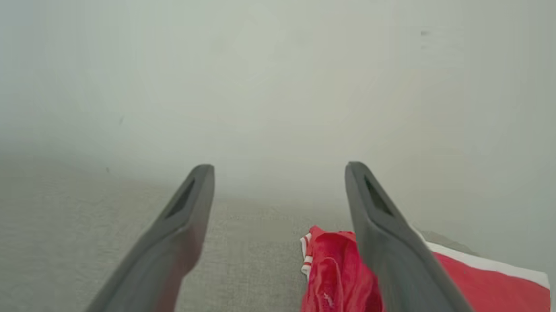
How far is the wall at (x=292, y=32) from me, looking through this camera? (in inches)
16.1
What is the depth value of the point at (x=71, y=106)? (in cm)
47.2
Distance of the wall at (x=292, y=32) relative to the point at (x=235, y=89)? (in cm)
10.4
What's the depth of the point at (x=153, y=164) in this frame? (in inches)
19.9
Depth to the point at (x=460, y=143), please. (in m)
0.457
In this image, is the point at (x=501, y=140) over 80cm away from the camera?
No
